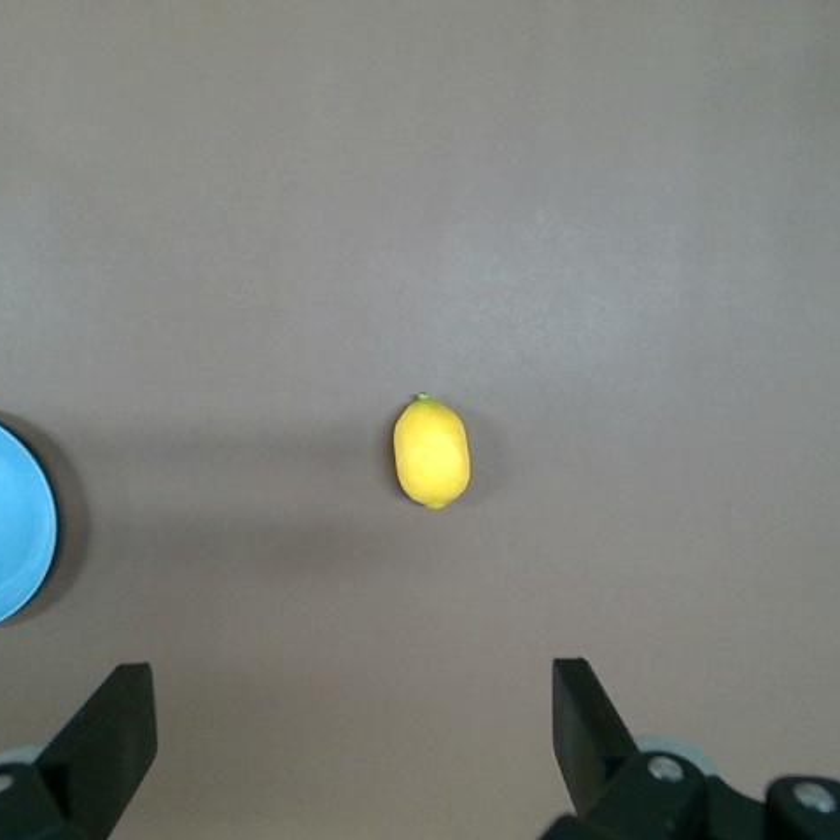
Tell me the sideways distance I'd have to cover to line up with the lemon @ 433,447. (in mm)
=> 40 mm right
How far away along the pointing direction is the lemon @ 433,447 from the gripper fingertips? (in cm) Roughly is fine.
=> 37 cm
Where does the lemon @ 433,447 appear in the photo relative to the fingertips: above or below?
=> above
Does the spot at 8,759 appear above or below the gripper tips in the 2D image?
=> below
